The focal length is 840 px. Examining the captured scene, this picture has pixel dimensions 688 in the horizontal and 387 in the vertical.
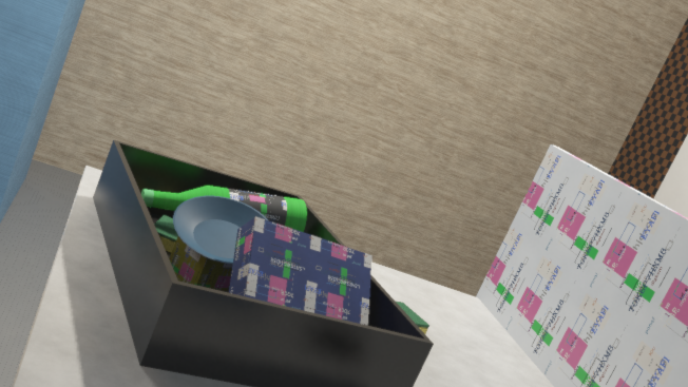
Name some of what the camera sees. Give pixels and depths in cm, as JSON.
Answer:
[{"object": "plate", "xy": [212, 225], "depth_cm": 135.8}, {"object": "box", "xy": [301, 271], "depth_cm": 125.3}]

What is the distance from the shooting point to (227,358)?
1.08 meters

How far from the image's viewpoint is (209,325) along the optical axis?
1.05m

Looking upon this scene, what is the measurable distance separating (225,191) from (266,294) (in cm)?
34.4

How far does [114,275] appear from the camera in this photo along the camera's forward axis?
126.4 centimetres

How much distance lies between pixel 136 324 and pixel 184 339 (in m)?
0.09

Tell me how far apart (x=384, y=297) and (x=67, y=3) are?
1.83 meters

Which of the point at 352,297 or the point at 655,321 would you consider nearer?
the point at 352,297

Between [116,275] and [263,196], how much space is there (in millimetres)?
360

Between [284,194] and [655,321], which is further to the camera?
[284,194]

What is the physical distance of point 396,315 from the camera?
1.28m

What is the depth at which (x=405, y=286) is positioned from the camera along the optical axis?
6.091 ft

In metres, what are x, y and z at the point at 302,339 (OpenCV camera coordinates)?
(-0.056, 0.195, 1.115)

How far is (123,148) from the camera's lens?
5.040 feet

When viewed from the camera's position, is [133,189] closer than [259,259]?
No

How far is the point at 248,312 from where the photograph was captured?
1.07m

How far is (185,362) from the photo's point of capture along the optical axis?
1061 mm

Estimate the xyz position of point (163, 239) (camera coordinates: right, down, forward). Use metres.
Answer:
(-0.315, 0.081, 1.437)
